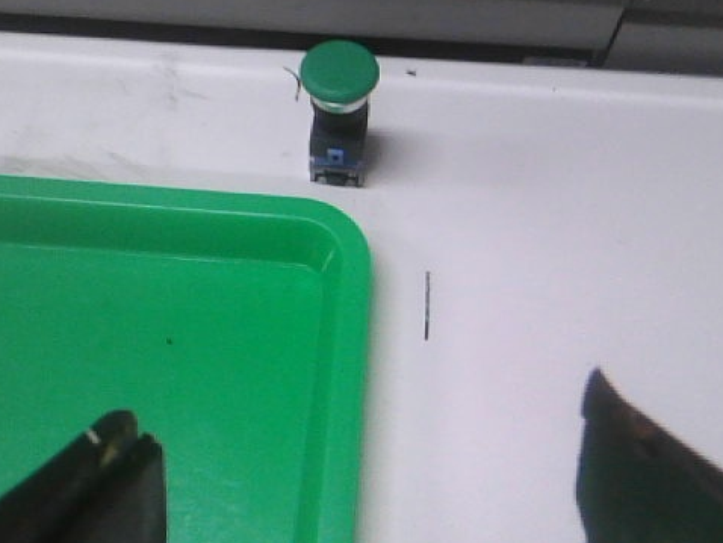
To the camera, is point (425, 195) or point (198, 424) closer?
point (198, 424)

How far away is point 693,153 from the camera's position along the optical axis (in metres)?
0.427

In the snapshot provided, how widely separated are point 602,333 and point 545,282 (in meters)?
0.038

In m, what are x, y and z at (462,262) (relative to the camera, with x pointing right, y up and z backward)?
(0.052, 0.005, -0.388)

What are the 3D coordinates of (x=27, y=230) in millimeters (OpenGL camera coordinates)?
(-167, 21, -374)

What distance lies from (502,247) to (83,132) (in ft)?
0.792

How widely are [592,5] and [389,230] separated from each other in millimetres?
164

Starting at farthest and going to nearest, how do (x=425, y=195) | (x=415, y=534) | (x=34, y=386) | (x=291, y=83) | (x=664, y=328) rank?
(x=291, y=83) → (x=425, y=195) → (x=664, y=328) → (x=34, y=386) → (x=415, y=534)

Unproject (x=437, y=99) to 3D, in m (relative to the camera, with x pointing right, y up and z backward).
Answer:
(0.045, 0.102, -0.441)

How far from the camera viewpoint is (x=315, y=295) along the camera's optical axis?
372 mm

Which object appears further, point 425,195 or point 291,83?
point 291,83

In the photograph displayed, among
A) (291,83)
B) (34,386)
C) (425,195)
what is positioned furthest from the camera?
(291,83)

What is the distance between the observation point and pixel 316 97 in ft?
1.143

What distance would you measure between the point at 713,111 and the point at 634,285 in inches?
5.32

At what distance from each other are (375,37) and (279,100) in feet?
0.242

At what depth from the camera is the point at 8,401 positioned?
13.44 inches

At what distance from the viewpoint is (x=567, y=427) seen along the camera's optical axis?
13.69 inches

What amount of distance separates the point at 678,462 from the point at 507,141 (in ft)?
1.160

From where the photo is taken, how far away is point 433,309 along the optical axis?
37.4 centimetres

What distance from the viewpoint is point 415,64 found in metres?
0.453

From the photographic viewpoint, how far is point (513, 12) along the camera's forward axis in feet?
1.409

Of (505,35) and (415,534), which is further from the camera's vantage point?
(505,35)

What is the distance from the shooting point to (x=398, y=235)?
0.394 metres
